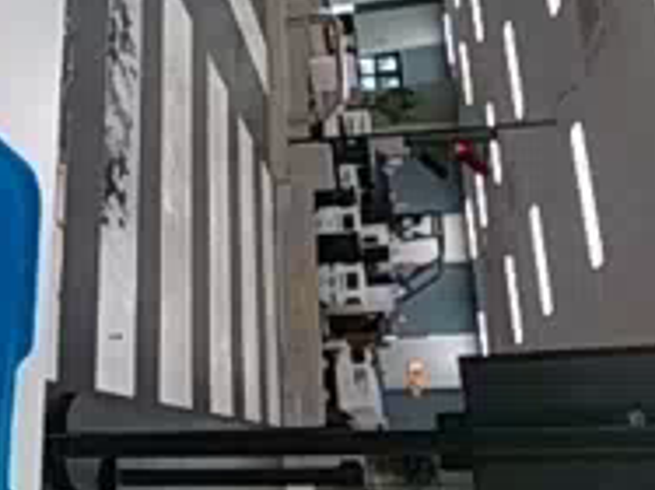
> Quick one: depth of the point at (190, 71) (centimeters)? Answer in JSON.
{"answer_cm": 430.5}
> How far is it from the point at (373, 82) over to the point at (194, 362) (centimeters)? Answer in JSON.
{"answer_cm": 611.3}
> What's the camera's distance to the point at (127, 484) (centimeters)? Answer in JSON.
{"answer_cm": 271.5}
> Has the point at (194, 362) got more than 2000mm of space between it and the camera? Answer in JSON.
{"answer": true}
